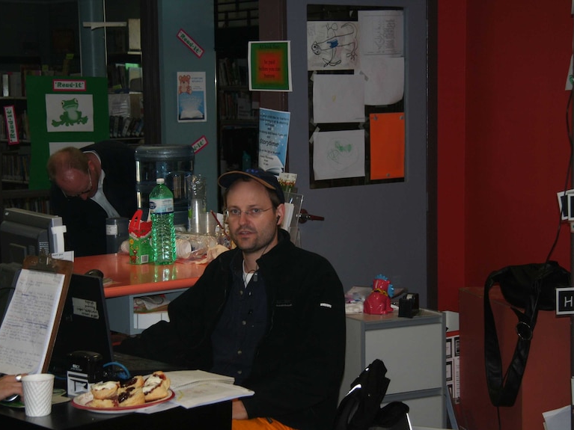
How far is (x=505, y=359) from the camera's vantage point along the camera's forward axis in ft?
12.9

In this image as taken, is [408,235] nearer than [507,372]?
No

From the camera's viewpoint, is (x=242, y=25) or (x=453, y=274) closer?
(x=453, y=274)

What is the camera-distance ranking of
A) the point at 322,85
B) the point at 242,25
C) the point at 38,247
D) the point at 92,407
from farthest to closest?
the point at 242,25, the point at 322,85, the point at 38,247, the point at 92,407

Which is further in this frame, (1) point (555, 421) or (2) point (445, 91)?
(2) point (445, 91)

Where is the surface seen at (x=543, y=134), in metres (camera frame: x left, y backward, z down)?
(-1.30, -4.28, -0.41)

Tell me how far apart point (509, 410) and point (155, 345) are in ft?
6.12

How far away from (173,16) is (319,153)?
8.78 feet

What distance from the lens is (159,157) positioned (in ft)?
16.2

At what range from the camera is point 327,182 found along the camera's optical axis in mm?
4567

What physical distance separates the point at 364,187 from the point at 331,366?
222 cm

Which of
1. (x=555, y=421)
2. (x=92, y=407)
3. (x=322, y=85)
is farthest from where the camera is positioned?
(x=322, y=85)

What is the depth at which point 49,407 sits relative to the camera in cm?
199

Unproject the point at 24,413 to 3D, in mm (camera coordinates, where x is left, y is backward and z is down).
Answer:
(626, -2034, 473)

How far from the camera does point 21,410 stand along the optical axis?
206cm

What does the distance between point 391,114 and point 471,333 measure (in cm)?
133

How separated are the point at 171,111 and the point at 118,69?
883 mm

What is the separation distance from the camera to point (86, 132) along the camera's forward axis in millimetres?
6663

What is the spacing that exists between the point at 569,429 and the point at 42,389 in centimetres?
256

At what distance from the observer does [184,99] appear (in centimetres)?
674

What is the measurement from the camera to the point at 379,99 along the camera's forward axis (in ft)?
15.4

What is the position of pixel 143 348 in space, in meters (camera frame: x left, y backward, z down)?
(0.48, -2.82, 0.44)

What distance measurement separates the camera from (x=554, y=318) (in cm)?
381
